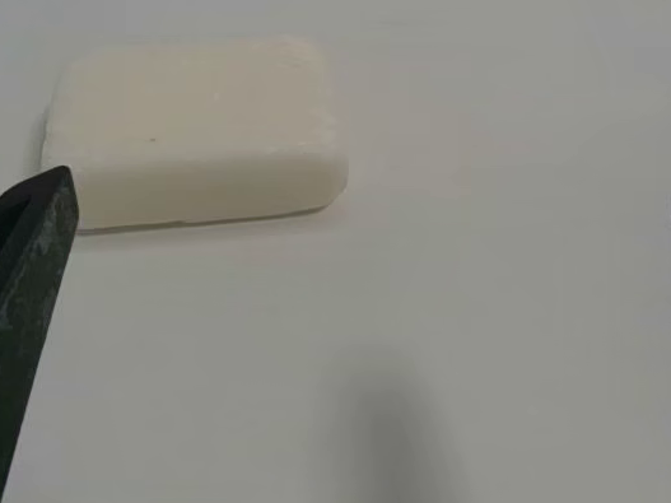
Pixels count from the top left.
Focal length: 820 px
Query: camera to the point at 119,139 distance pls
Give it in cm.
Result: 22.4 centimeters, roughly.
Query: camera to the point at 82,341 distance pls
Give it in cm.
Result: 21.2 centimeters, roughly.
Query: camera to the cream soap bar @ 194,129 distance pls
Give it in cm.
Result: 22.7 centimeters, roughly.
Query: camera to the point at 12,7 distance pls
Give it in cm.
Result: 32.3 centimeters, roughly.
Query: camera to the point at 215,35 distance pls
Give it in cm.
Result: 30.6 centimeters, roughly.
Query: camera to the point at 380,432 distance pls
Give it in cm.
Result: 19.4 centimeters, roughly.
